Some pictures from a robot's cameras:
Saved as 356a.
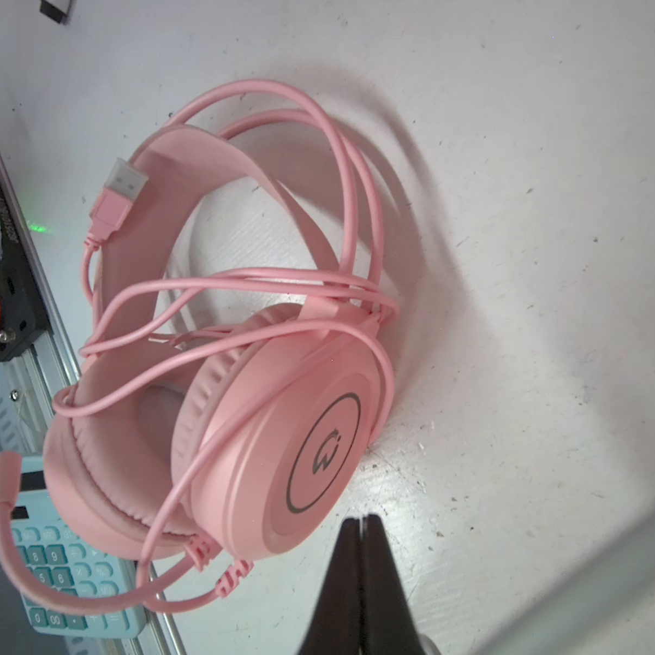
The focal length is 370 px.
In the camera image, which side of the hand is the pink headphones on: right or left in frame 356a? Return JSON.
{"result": "left"}

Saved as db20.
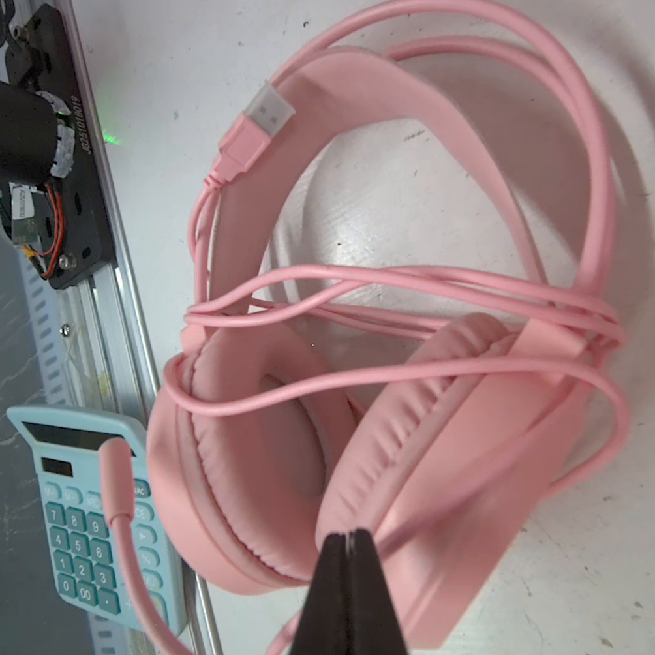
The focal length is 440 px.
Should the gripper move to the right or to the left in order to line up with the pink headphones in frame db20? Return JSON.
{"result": "right"}

